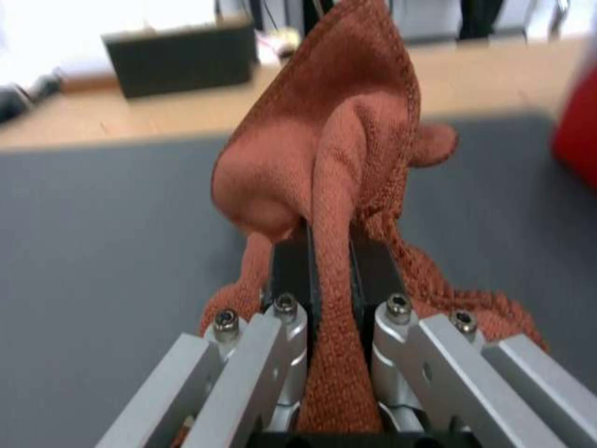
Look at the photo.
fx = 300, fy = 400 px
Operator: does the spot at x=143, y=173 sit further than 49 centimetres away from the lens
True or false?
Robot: false
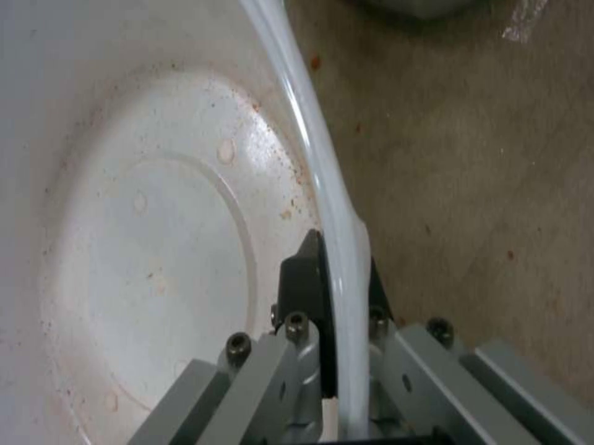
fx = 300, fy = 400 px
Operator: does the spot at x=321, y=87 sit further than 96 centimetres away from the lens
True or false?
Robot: false
